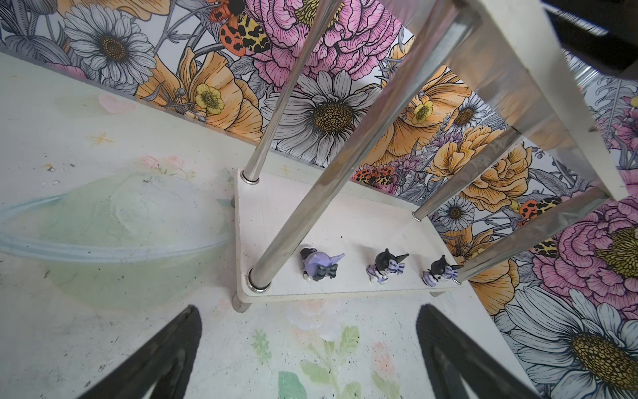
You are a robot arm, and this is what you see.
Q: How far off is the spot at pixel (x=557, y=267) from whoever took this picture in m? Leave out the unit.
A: 0.586
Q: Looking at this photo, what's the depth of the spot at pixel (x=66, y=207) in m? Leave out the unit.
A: 0.263
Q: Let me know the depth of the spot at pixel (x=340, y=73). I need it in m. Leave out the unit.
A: 0.507
